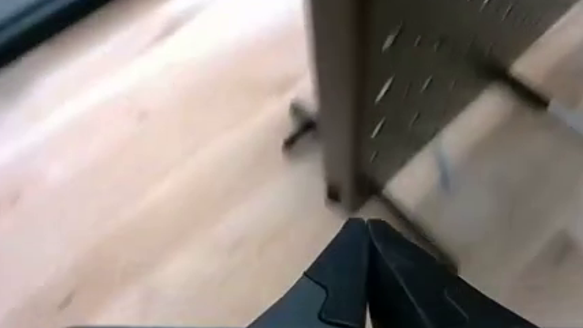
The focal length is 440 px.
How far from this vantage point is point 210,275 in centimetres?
25.3

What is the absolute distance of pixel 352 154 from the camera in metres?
0.194

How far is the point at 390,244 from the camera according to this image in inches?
3.44

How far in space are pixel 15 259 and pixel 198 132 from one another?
0.127m

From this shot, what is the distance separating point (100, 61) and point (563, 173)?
0.313 meters

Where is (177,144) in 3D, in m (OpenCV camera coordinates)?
(-0.071, -0.012, 0.287)

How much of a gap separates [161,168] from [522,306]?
225 millimetres

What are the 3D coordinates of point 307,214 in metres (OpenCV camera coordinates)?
(0.010, 0.030, 0.260)

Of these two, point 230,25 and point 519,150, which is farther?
point 230,25

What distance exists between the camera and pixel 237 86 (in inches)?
11.75

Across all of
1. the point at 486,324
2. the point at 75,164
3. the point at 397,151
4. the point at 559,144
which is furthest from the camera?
the point at 75,164

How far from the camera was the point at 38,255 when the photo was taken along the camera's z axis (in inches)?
10.60

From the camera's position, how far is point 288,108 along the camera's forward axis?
0.288 meters

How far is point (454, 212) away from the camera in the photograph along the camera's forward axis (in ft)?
0.821

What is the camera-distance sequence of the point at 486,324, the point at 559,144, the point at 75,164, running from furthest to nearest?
the point at 75,164 → the point at 559,144 → the point at 486,324

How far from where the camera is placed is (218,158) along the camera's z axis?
280mm

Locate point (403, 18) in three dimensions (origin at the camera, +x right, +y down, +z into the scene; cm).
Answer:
(3.7, -4.7, 14.0)

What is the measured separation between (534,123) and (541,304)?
0.111 metres

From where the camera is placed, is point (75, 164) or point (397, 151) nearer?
point (397, 151)

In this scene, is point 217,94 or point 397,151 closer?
point 397,151

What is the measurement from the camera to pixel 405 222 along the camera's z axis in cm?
25.2

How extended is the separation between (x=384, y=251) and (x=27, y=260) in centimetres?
25.4

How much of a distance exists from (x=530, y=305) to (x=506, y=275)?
0.064ft
